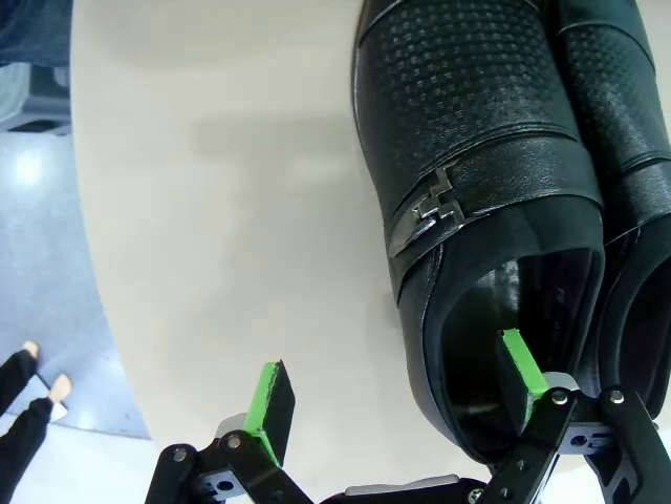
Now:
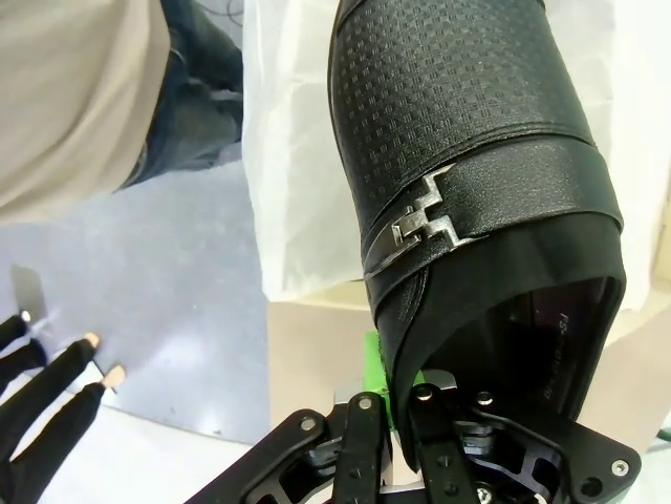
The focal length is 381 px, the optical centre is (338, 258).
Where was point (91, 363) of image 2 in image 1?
[35, 377]
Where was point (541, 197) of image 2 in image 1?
moved
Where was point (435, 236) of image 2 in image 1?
moved
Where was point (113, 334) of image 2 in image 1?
[50, 338]
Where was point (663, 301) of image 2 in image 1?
out of view
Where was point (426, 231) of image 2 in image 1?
moved
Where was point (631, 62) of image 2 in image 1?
out of view
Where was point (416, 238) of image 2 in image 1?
moved
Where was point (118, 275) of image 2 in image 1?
[44, 267]
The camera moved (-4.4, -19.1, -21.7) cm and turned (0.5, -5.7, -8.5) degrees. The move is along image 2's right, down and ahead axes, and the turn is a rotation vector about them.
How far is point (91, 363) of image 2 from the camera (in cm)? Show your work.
Match in image 1: (35, 377)
Lens distortion: too large to triangulate
Estimated depth ≈ 165.2 cm
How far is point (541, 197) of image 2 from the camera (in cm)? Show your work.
Match in image 1: it moved, so can't triangulate
Estimated depth ≈ 8.4 cm
